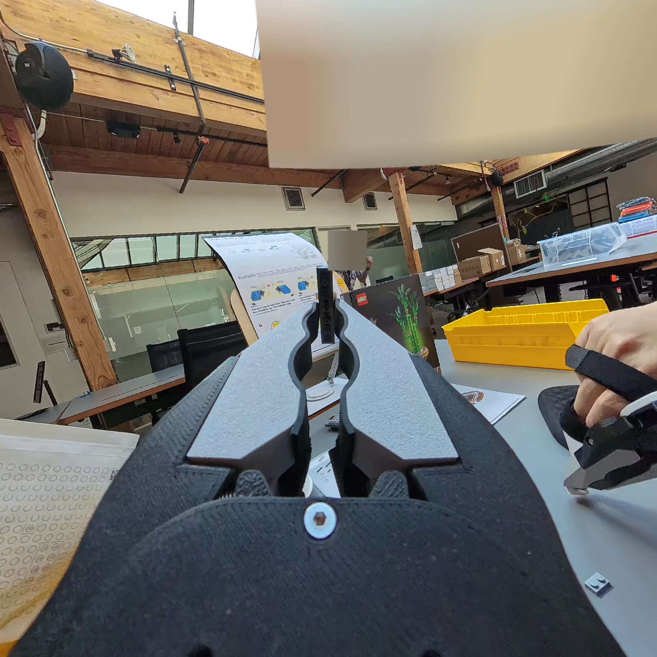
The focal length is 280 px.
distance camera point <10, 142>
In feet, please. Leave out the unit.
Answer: 6.6
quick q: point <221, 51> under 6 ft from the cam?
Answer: no
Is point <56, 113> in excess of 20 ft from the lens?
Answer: no
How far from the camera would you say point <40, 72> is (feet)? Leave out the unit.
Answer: 6.1
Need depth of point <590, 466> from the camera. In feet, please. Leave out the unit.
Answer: 0.8
